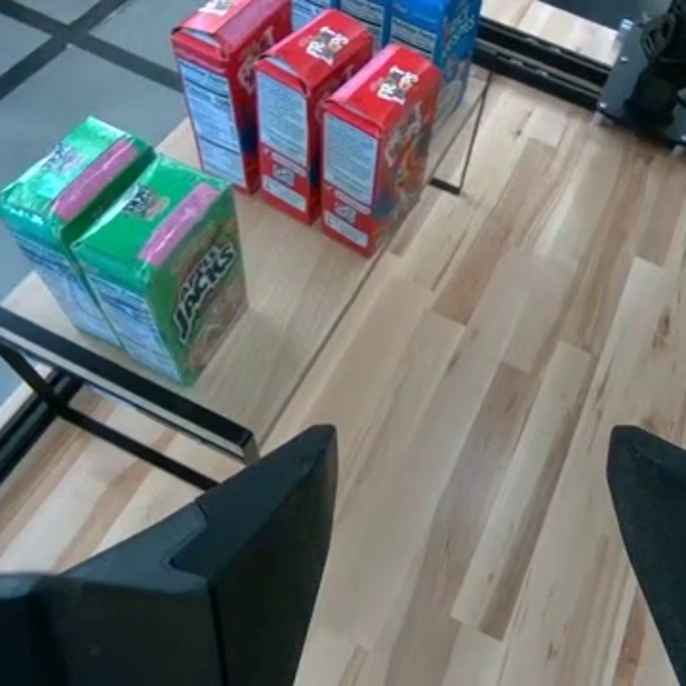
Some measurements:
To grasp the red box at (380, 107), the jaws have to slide left.
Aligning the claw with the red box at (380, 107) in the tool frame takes 3.7 centimetres left and 6.4 centimetres up.
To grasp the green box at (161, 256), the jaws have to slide left.
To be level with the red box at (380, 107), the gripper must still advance 28.0 centimetres.
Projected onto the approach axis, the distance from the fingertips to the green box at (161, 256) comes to 19.0 centimetres.
